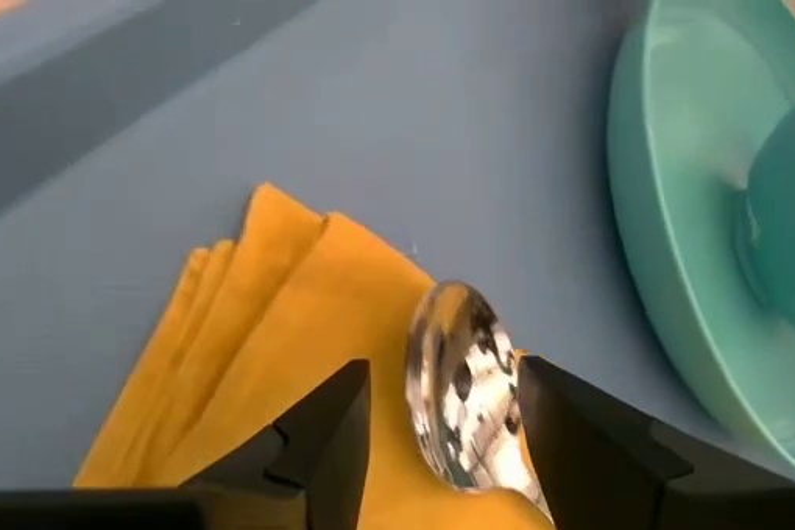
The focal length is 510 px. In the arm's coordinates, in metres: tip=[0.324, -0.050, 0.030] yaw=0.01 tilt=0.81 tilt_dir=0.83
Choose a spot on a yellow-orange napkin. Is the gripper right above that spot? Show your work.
Yellow-orange napkin: pixel (293, 298)
Where the gripper would land: (418, 375)
Gap right in the picture ≈ -0.026 m
Gap up in the picture ≈ 0.017 m
Picture right, in the arm's axes = (cos(yaw), sin(yaw)) = (cos(0.01), sin(0.01)) = (1.000, 0.010)
Picture up, in the arm's axes = (-sin(yaw), cos(yaw)) = (-0.010, 1.000)
Move = gap right × picture right + gap up × picture up = -0.026 × (1.000, 0.010) + 0.017 × (-0.010, 1.000) = (-0.026, 0.017) m
New position = tip + move = (0.324, -0.050) + (-0.026, 0.017) = (0.298, -0.033) m
Length of the move = √((-0.026)² + 0.017²) = 0.031 m
Lined up (within 0.02 m)? 0.031 ≥ 0.02, so no
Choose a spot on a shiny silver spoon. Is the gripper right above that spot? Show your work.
Shiny silver spoon: pixel (460, 351)
Where the gripper would land: (418, 375)
Gap right in the picture ≈ 0.011 m
Gap up in the picture ≈ 0.006 m
Picture right, in the arm's axes = (cos(yaw), sin(yaw)) = (cos(0.01), sin(0.01)) = (1.000, 0.010)
Picture up, in the arm's axes = (-sin(yaw), cos(yaw)) = (-0.010, 1.000)
Move = gap right × picture right + gap up × picture up = 0.011 × (1.000, 0.010) + 0.006 × (-0.010, 1.000) = (0.011, 0.006) m
New position = tip + move = (0.324, -0.050) + (0.011, 0.006) = (0.335, -0.044) m
Length of the move = √(0.011² + 0.006²) = 0.013 m
Lined up (within 0.02 m)? 0.013 < 0.02, so yes
